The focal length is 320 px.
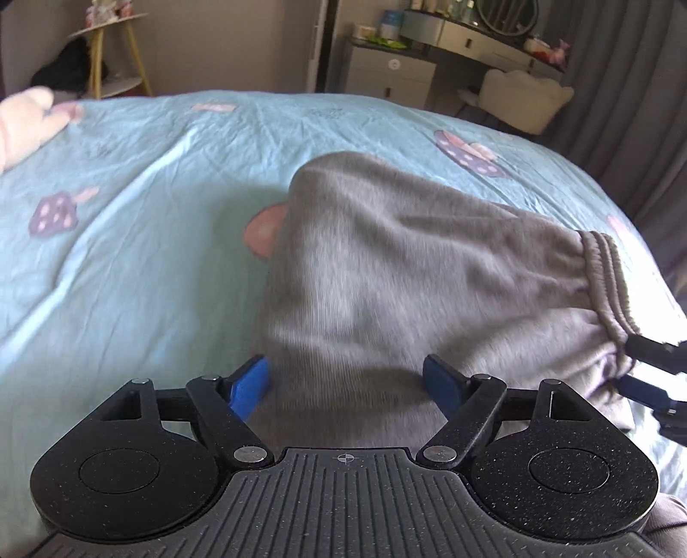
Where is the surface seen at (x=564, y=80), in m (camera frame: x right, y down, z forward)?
(1.194, -1.099, 1.162)

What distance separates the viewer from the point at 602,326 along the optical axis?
18.9 centimetres

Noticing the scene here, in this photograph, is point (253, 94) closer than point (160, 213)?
No

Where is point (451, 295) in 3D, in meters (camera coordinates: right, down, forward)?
(0.069, 0.008, 0.198)

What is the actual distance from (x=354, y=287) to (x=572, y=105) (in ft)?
5.934

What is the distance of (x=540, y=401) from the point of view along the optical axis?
0.076 metres

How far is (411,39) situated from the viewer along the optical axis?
1.220 m

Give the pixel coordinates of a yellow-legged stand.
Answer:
(96,63)

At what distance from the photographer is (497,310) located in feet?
0.636

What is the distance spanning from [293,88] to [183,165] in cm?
158.9

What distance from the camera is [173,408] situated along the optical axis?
8.2 cm

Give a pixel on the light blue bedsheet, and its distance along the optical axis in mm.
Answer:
(150, 215), 275 mm

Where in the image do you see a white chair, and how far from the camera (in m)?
(524, 99), 1.084 m

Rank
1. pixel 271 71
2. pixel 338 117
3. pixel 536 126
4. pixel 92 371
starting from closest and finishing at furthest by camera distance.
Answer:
pixel 92 371 < pixel 338 117 < pixel 536 126 < pixel 271 71

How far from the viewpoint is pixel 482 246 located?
0.228 meters

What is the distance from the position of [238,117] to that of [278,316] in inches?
15.73

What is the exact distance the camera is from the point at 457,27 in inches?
40.81

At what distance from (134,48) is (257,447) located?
2054mm

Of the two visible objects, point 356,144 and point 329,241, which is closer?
point 329,241

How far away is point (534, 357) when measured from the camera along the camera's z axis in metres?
0.163
